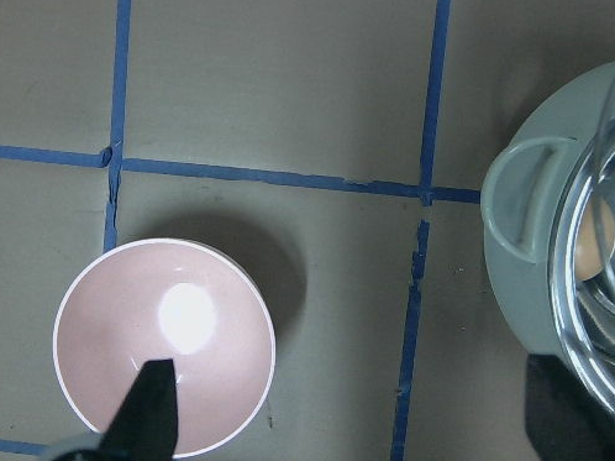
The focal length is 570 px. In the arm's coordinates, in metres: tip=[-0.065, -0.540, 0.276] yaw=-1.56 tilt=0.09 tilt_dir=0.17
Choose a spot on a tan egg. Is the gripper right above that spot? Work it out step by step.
Tan egg: at (588, 263)
Spot straight below the gripper: (327, 231)
Gap right in the image: about 0.163 m
Gap up in the image: about -0.012 m
Image right, in the arm's axes = (cos(yaw), sin(yaw)) = (cos(-1.56), sin(-1.56)) = (0.011, -1.000)
Image up, in the arm's axes = (-sin(yaw), cos(yaw)) = (1.000, 0.011)
Move = gap right * image right + gap up * image up = 0.163 * (0.011, -1.000) + (-0.012) * (1.000, 0.011) = (-0.010, -0.163) m
New position = tip + move = (-0.065, -0.540) + (-0.010, -0.163) = (-0.075, -0.703) m
Distance to move = sqrt((-0.010)^2 + (-0.163)^2) = 0.163 m
Lined up (within 0.02 m)? 0.163 >= 0.02, so no
